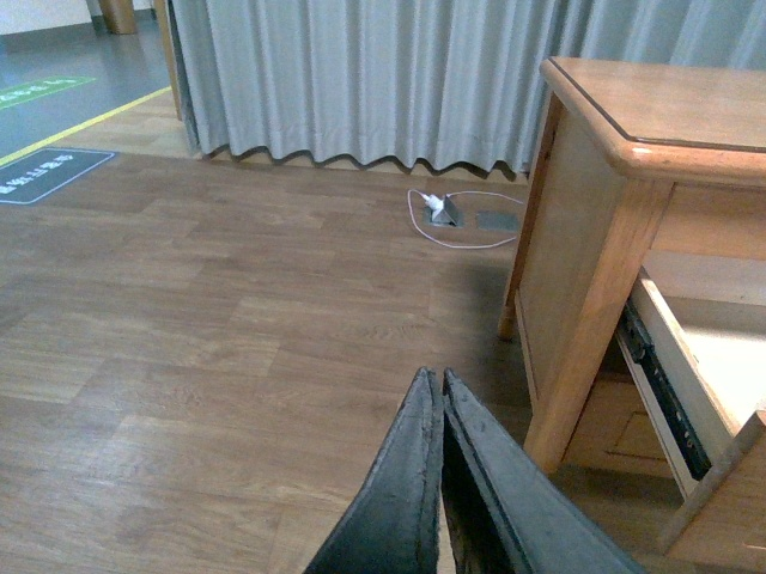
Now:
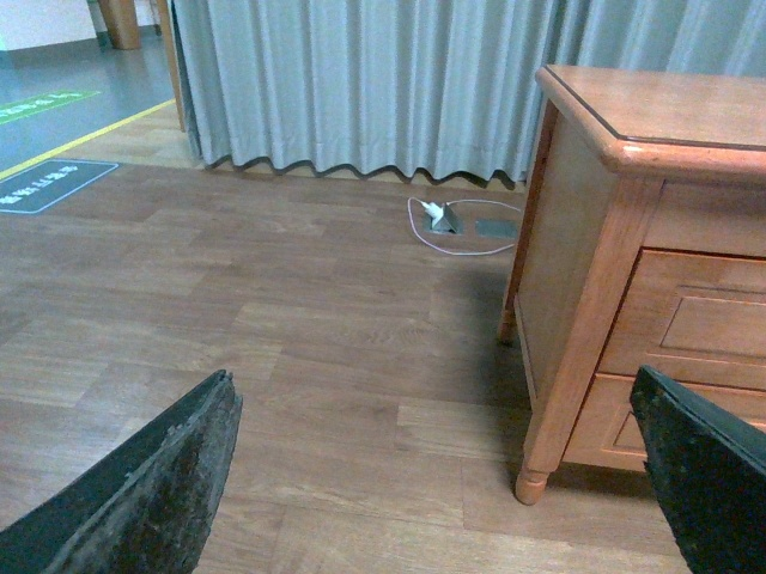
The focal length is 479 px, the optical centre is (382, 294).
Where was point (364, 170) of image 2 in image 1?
[363, 160]
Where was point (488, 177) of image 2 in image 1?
[489, 168]
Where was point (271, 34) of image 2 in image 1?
[269, 21]
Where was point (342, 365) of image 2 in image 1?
[341, 361]
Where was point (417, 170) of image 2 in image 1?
[417, 160]
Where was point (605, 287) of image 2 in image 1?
[610, 291]
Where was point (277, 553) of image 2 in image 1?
[274, 553]
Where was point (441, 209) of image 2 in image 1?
[441, 202]
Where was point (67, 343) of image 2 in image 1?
[63, 338]
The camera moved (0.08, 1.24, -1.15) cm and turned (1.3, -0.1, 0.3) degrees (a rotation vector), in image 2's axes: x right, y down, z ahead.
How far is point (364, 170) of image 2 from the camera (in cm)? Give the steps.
In image 1: (363, 160)
Lens distortion: small
With the camera's turn undone = (363, 160) rotated by (-1.3, 0.1, -0.3) degrees = (363, 172)
Parallax in y = 172 - 170 = 2 px, too small to triangulate
Estimated depth ~ 169.2 cm
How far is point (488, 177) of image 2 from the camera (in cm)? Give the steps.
In image 1: (489, 168)
Lens distortion: small
With the camera's turn undone = (489, 168) rotated by (-1.3, 0.1, -0.3) degrees = (489, 179)
Parallax in y = 179 - 177 = 2 px, too small to triangulate
Estimated depth ~ 169.7 cm
